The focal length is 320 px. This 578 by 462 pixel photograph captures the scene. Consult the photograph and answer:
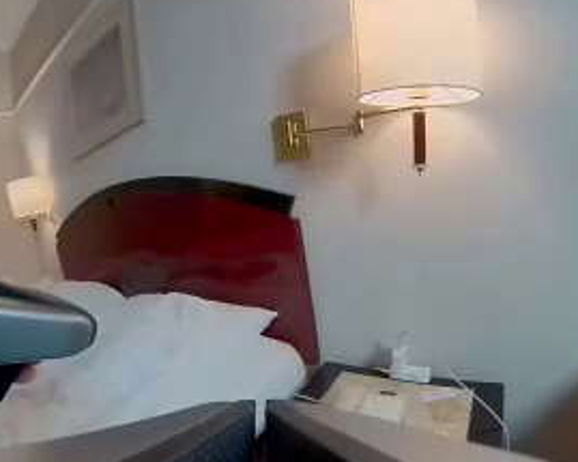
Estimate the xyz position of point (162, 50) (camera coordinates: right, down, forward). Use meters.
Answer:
(-0.482, -0.708, 1.114)

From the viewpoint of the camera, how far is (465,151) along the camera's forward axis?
687mm

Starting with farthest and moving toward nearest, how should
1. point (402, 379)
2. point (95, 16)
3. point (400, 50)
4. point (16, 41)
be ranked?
point (16, 41) > point (95, 16) > point (402, 379) > point (400, 50)

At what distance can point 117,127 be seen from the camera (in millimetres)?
1360

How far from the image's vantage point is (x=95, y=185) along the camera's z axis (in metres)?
1.57

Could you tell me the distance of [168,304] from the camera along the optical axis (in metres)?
0.90

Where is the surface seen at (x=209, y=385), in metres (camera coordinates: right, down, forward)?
(-0.191, 0.381, 0.736)

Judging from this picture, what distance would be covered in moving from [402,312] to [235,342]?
473mm

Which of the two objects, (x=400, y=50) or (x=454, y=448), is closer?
(x=454, y=448)

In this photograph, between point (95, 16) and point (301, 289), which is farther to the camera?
point (95, 16)

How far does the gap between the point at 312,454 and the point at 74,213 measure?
215.5 cm

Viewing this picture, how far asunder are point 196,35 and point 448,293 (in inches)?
44.41

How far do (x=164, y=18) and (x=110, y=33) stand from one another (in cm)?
42.9

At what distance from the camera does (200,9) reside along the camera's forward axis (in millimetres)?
981

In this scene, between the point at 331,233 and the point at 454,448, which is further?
the point at 331,233

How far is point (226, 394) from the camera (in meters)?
0.73

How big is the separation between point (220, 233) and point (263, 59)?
582 millimetres

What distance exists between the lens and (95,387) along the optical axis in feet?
2.01

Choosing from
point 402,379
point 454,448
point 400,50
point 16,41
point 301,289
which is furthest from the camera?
point 16,41

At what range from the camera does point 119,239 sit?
1494mm

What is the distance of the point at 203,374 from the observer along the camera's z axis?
2.469 ft

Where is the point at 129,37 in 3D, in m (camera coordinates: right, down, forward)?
(-0.681, -0.855, 1.203)

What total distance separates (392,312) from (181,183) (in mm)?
850
